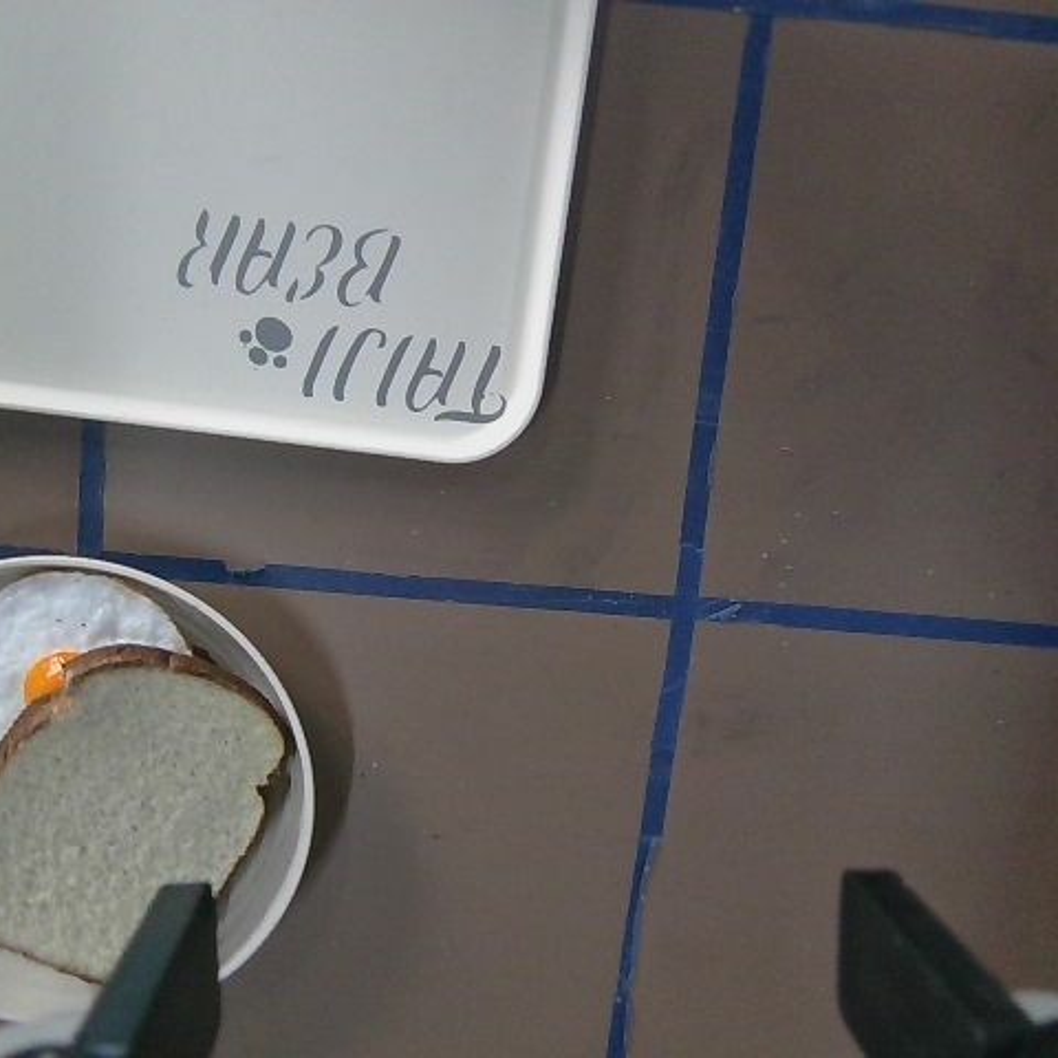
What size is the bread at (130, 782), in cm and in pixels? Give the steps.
True size ~ 13.8 cm
Opposite edges: (22, 953), (208, 661)
Size in the image = sqrt((208 - 22)**2 + (953 - 661)**2) = 346 px
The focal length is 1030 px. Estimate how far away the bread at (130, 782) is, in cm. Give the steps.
Distance = focal length * true size / size in the image = 1030 * 13.8 / 346 = 41.1 cm
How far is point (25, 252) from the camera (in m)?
0.39
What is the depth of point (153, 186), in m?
0.39
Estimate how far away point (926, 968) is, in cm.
11.8
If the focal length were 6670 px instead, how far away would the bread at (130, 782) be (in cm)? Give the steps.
Distance = focal length * true size / size in the image = 6670 * 13.8 / 346 = 266.0 cm
